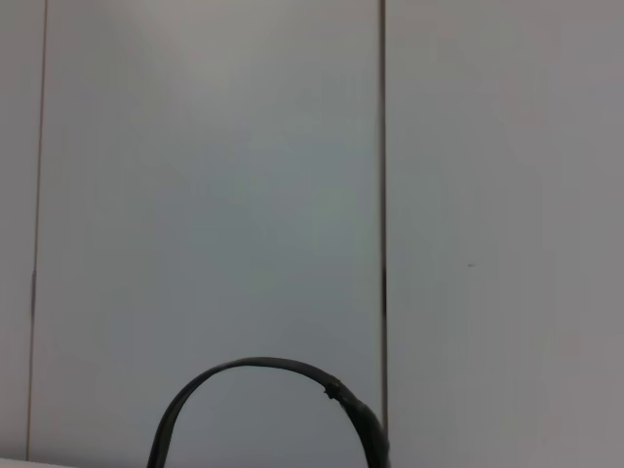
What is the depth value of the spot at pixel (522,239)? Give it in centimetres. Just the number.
51.0
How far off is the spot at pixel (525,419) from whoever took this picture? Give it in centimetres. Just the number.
49.8
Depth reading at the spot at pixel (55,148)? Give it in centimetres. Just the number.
66.7
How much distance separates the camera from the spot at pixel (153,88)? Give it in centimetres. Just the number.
63.8
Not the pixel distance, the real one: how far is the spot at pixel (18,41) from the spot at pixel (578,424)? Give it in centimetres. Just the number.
70.7
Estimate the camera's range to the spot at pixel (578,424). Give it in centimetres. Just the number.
48.5
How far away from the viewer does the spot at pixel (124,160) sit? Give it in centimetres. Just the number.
64.1
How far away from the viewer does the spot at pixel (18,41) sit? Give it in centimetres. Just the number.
69.1
